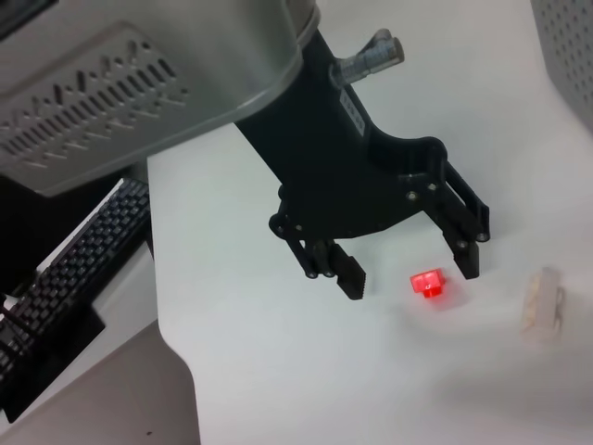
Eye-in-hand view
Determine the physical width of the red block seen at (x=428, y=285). I'd put it at 1.9 cm.
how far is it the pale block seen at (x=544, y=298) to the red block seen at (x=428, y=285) They're about 5.9 cm apart.
